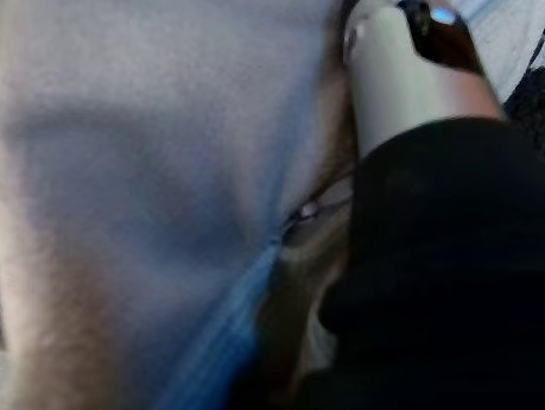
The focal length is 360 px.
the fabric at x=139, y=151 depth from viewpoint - 7.8 centimetres
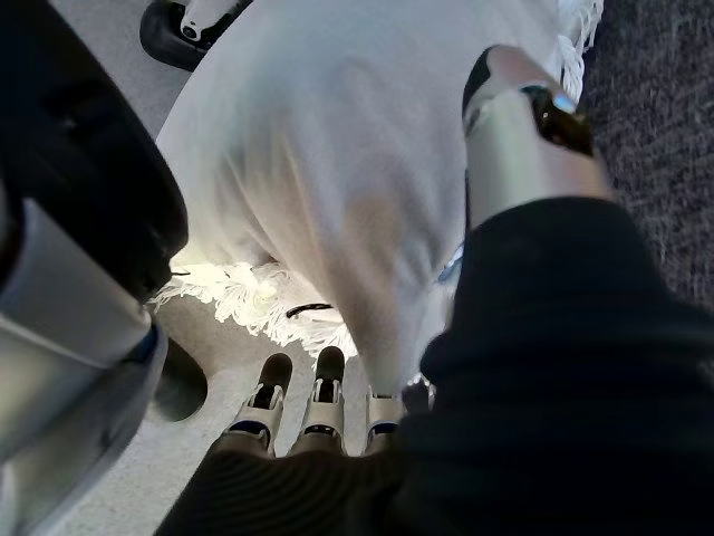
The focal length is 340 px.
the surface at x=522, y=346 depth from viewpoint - 4.7 centimetres
